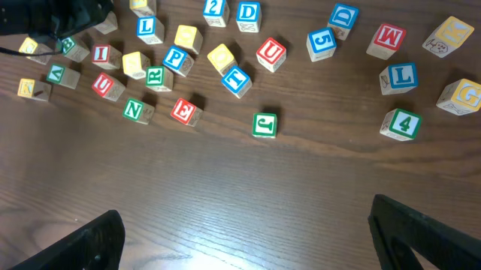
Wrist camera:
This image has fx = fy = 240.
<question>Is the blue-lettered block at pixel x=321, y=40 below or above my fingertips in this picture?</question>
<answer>above</answer>
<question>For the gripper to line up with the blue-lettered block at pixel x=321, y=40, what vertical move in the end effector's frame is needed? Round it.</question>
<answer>up 0.05 m</answer>
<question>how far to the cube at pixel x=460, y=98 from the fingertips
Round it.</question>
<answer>about 0.33 m</answer>
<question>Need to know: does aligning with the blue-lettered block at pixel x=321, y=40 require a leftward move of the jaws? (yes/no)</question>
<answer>no</answer>
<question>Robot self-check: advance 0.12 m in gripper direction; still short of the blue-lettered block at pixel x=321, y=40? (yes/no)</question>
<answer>yes</answer>
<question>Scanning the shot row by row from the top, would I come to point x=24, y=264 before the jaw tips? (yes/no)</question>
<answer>no</answer>
